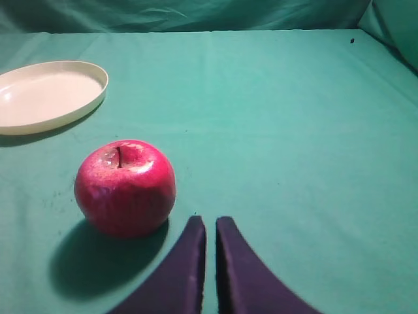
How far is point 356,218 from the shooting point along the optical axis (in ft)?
0.948

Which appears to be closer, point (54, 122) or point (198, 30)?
point (54, 122)

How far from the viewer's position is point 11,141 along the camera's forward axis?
1.246 feet

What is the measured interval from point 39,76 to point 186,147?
301 mm

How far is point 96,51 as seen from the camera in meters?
0.603

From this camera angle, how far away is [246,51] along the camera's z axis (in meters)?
0.606

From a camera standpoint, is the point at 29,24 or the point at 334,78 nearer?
the point at 334,78

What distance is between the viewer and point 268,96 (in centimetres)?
46.8

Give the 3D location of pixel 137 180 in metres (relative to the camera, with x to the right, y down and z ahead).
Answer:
(-0.053, 0.020, 0.231)

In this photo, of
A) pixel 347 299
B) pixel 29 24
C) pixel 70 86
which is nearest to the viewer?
pixel 347 299

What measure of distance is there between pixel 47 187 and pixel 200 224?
0.260m

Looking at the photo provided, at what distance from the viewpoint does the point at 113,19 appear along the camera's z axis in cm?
70.9

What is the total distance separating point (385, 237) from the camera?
273 mm

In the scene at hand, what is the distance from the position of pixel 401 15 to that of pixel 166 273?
0.670 meters

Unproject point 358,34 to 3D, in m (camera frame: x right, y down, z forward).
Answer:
(0.303, -0.244, 0.675)

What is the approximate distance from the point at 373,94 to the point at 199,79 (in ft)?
0.847

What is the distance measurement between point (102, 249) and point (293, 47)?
1.697ft

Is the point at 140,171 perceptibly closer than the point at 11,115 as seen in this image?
Yes

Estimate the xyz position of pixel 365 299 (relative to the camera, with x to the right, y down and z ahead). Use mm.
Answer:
(109, 104, 232)

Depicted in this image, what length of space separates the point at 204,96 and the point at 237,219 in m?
0.231

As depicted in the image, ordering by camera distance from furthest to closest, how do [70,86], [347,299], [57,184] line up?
[70,86]
[57,184]
[347,299]

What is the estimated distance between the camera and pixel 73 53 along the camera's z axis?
23.53 inches

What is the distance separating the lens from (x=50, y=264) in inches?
9.86
